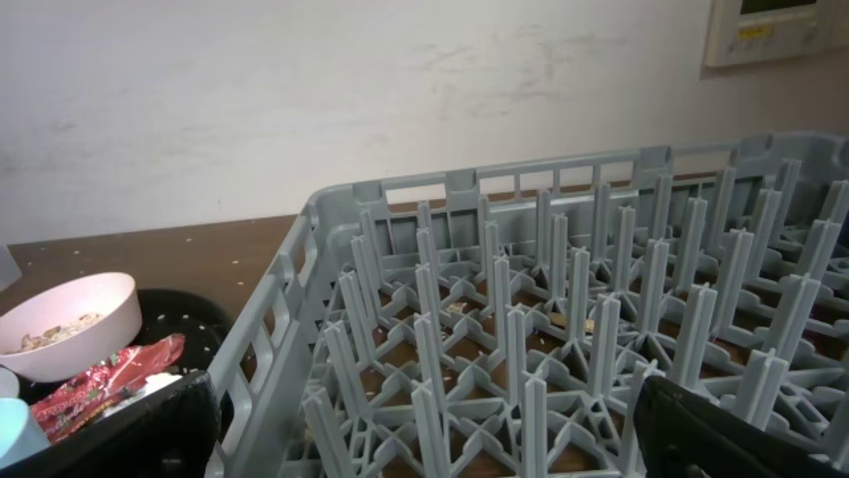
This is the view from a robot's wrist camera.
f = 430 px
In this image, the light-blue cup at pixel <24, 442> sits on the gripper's left.
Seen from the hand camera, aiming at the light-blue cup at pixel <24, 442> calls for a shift down.
